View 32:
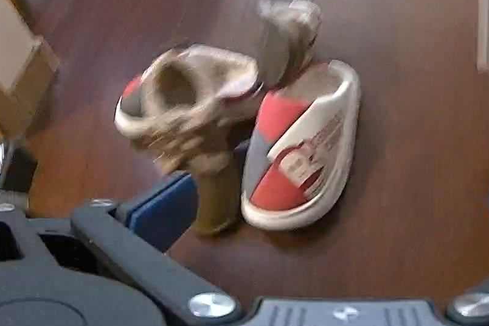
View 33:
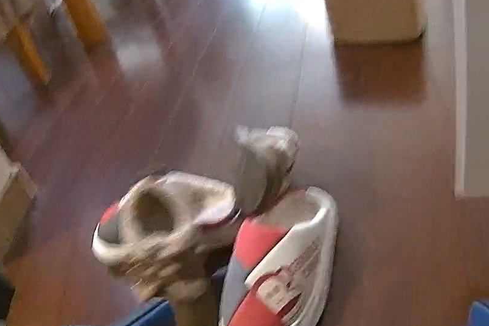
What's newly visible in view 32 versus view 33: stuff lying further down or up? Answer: Down
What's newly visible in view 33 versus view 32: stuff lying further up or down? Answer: Up
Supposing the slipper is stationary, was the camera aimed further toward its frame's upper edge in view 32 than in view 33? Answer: No
